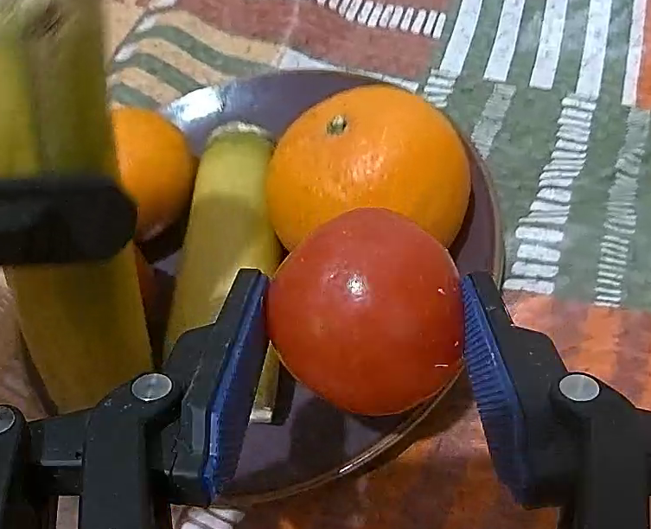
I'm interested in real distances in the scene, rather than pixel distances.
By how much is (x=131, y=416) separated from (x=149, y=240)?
14.6 cm

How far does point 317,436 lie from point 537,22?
0.226m

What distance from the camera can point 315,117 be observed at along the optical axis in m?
0.169

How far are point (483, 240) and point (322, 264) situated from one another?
81mm

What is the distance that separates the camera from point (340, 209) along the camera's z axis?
0.507ft

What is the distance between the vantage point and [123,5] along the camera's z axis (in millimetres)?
318

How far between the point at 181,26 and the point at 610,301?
263mm

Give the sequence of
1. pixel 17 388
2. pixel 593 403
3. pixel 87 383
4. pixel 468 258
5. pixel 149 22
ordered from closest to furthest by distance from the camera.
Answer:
pixel 593 403 < pixel 87 383 < pixel 468 258 < pixel 17 388 < pixel 149 22

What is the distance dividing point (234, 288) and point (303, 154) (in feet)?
0.218

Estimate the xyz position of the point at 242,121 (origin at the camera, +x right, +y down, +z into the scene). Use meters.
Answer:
(-0.039, -0.065, 0.238)

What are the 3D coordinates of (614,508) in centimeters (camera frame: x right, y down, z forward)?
(3.5, 3.3, 5.5)

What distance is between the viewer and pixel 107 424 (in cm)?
7.4

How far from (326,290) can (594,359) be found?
0.324 ft

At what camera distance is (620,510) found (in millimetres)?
55

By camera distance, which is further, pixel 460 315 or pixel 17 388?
pixel 17 388

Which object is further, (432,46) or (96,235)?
(432,46)

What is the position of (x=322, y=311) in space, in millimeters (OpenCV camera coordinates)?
(-1, 9, 104)

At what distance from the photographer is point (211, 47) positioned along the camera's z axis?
28.2 cm

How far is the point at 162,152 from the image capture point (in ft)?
0.642

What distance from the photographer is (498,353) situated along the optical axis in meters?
0.089

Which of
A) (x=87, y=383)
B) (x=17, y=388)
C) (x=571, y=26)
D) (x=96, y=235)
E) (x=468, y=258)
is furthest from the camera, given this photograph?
(x=571, y=26)

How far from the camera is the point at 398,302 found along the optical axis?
0.102 m

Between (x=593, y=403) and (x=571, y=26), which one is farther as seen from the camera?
(x=571, y=26)
